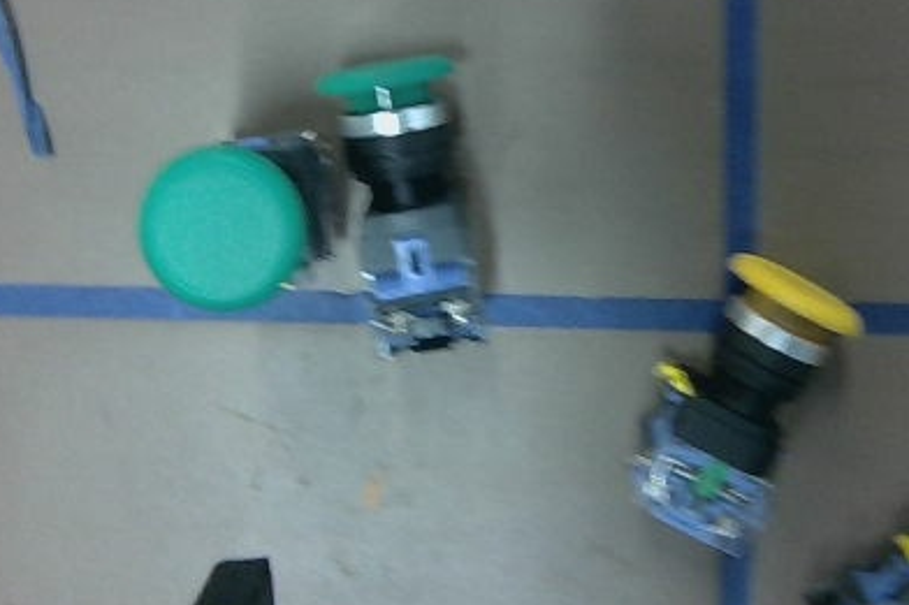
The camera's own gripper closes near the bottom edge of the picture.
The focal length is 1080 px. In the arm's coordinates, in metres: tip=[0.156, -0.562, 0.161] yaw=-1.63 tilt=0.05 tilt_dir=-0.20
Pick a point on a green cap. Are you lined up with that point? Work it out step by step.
Green cap: pixel (221, 212)
Going straight down, the gripper lands at: (551, 346)
Gap right in the picture ≈ -0.078 m
Gap up in the picture ≈ 0.048 m
Picture right, in the arm's axes = (cos(yaw), sin(yaw)) = (cos(-1.63), sin(-1.63)) = (-0.059, -0.998)
Picture up, in the arm's axes = (-sin(yaw), cos(yaw)) = (0.998, -0.059)
Move = gap right × picture right + gap up × picture up = -0.078 × (-0.059, -0.998) + 0.048 × (0.998, -0.059) = (0.053, 0.075) m
New position = tip + move = (0.156, -0.562) + (0.053, 0.075) = (0.209, -0.487) m
Length of the move = √(0.053² + 0.075²) = 0.092 m
Lined up (within 0.02 m)? 0.092 ≥ 0.02, so no
